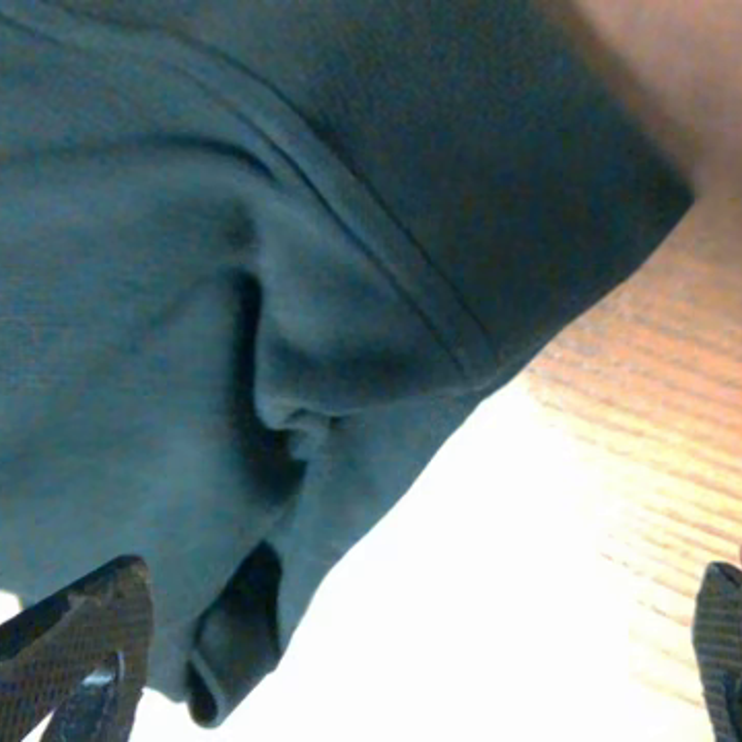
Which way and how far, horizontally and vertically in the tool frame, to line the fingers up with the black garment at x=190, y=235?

left: 5.8 centimetres, then up: 3.2 centimetres

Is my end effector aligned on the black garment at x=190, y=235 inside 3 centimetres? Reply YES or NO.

NO

